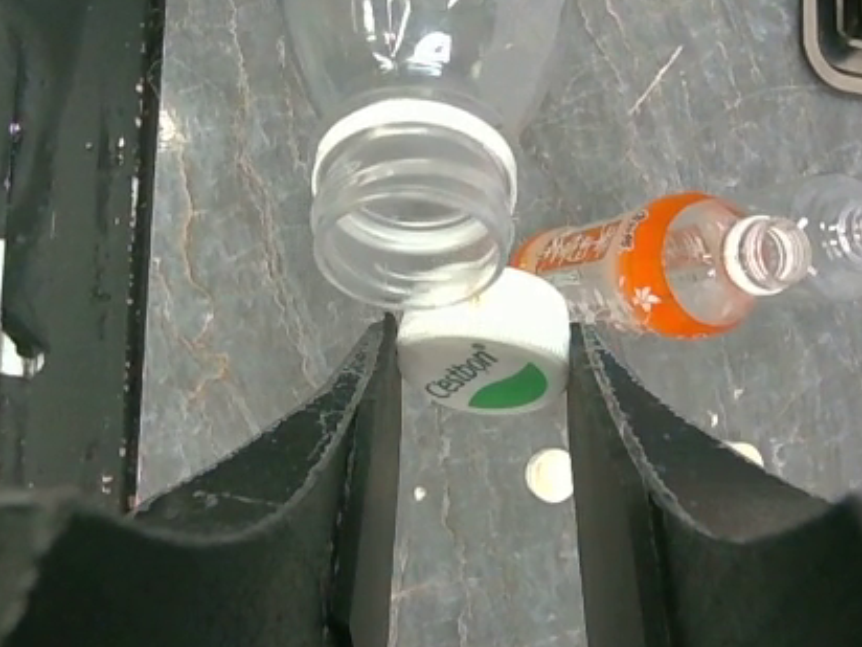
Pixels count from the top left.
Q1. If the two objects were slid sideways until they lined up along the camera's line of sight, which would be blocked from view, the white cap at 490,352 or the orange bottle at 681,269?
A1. the orange bottle

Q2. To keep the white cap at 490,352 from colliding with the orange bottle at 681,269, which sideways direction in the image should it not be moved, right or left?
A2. right

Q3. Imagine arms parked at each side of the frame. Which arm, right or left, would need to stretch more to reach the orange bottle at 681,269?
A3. left

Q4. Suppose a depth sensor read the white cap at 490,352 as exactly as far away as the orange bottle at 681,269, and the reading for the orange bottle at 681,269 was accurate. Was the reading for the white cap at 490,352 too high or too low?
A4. too high

